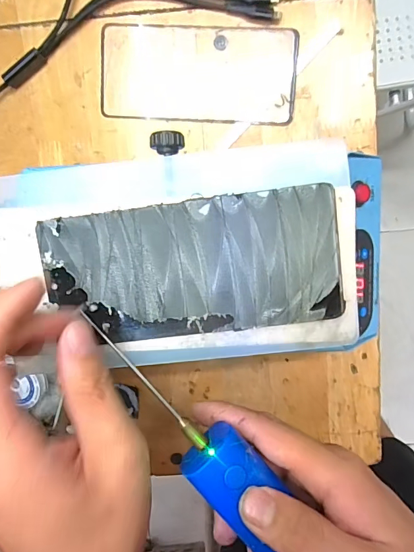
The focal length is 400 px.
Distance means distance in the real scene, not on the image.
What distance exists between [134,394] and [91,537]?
200 millimetres

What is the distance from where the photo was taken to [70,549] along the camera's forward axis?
0.518 ft

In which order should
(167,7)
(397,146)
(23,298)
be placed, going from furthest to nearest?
1. (397,146)
2. (167,7)
3. (23,298)

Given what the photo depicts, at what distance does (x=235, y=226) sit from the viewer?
0.661ft

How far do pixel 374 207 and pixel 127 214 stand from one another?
0.589 ft

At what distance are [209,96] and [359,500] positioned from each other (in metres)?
0.29

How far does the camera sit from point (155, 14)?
12.21 inches

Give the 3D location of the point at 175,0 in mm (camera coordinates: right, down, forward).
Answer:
(-25, -212, 306)

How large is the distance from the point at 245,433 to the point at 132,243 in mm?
119

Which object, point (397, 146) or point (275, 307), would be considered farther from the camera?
point (397, 146)

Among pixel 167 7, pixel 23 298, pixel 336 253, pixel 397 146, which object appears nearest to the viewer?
pixel 23 298

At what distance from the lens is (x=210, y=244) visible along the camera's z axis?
20.4 centimetres

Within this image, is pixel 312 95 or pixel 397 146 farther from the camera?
pixel 397 146

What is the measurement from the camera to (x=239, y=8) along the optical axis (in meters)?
0.30

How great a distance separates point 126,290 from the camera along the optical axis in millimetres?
210

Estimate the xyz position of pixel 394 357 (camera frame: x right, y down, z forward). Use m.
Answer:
(0.514, 0.223, 1.094)

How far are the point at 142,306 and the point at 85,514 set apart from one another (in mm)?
96

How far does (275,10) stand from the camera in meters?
0.30

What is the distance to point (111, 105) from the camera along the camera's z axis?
324mm

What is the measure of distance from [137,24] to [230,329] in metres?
0.26

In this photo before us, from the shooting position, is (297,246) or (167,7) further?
(167,7)

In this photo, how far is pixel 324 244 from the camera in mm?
200

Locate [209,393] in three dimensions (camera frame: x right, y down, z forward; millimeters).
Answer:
(3, 107, 362)
